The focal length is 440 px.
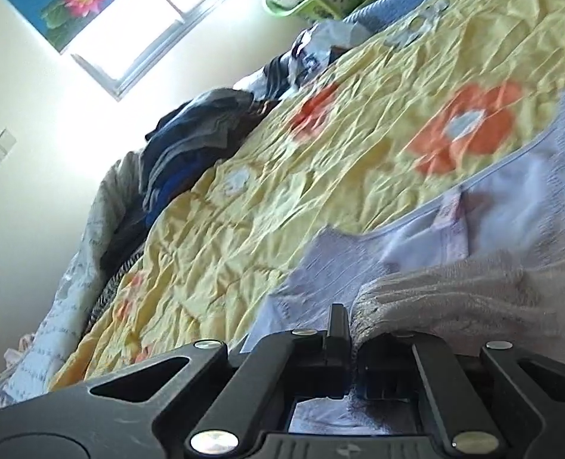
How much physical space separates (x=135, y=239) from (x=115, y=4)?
154.5cm

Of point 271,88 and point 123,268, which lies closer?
point 123,268

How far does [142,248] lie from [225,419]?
96.3cm

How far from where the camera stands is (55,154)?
1.891m

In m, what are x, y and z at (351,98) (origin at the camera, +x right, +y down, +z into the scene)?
(0.079, -0.154, 0.506)

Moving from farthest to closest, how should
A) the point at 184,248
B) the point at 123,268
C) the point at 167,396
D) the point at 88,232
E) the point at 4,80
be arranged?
the point at 4,80, the point at 88,232, the point at 123,268, the point at 184,248, the point at 167,396

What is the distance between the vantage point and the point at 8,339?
1.830 m

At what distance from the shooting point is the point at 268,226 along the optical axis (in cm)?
42.6

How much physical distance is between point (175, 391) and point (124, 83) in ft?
7.182

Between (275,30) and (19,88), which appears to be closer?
(19,88)

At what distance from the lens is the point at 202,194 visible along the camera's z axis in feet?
2.350

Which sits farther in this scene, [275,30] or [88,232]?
[275,30]

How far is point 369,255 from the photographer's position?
255 millimetres

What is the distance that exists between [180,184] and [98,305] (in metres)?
0.401

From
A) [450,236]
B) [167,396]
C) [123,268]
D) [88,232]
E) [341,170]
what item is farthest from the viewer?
[88,232]

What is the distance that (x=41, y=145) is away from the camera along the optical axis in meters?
1.855

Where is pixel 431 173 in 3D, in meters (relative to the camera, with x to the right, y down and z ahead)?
(0.095, -0.036, 0.275)

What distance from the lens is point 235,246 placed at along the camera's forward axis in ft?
1.486

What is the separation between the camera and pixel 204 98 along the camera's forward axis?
818mm

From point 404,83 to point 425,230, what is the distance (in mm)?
232

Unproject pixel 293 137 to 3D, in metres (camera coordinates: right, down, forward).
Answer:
(0.012, -0.112, 0.536)

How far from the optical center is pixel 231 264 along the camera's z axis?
40.2 centimetres

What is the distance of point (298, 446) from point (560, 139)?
0.210 metres
